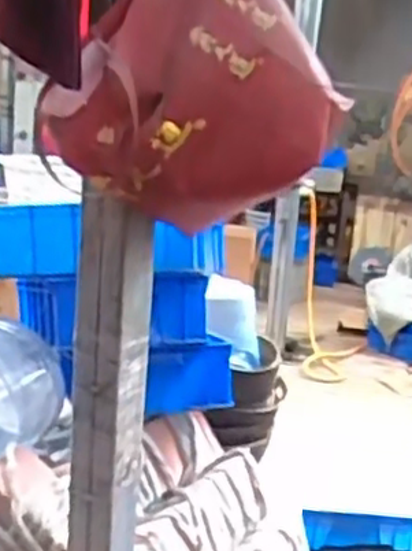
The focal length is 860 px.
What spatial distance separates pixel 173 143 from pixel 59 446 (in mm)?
1081

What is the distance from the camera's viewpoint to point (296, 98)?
112.4 cm

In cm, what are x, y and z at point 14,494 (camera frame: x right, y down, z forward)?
(-34.8, 39.5, 153.0)

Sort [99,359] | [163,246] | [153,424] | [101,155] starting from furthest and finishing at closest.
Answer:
1. [153,424]
2. [163,246]
3. [99,359]
4. [101,155]

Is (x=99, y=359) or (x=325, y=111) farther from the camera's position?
(x=99, y=359)

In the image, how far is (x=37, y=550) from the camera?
1501 millimetres

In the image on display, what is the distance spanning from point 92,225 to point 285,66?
0.337 m

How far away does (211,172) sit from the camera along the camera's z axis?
1.136 m

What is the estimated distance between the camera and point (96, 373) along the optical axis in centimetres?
126.8

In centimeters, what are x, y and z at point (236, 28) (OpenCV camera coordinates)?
(3.9, -30.8, 111.7)

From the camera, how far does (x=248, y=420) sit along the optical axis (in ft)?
8.428

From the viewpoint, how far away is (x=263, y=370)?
268.7 centimetres

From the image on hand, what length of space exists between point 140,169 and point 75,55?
15.7 centimetres

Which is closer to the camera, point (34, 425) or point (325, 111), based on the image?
point (325, 111)

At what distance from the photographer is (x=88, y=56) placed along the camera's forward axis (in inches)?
44.12

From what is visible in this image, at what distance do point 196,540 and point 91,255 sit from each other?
0.811 metres

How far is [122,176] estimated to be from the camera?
1.127 m

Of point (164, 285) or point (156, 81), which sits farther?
point (164, 285)

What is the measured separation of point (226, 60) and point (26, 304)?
1084mm

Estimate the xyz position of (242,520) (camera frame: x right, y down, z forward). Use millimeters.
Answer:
(88, 583, 1996)

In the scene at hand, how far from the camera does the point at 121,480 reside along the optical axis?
4.277 feet

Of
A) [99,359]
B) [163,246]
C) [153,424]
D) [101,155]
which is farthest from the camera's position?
[153,424]

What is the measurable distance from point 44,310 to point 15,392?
0.236 m
